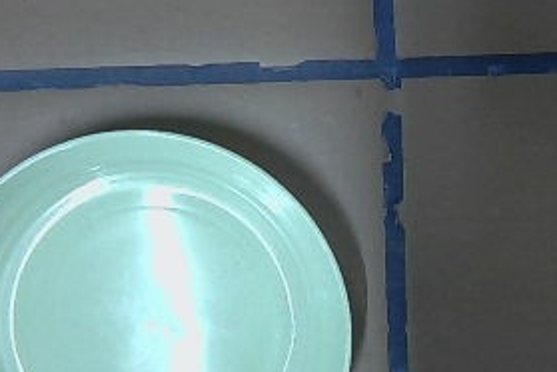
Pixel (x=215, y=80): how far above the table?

0 mm

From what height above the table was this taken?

463 mm

